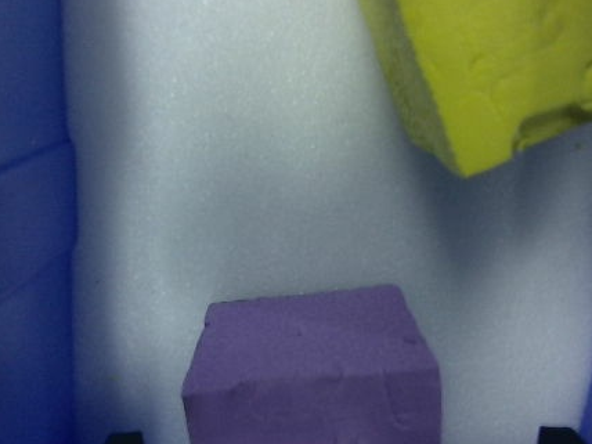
Query: Where in the image do you see a purple block, and how far from the camera (in millimetres)? Write "missing" for anything that's not in the picture.
Result: [318, 422], 150 mm
Query: Which of these is closer to the viewer: the yellow block at [530, 14] or point [46, 62]? Write "missing" for anything that's not in the picture.
Result: The yellow block at [530, 14].
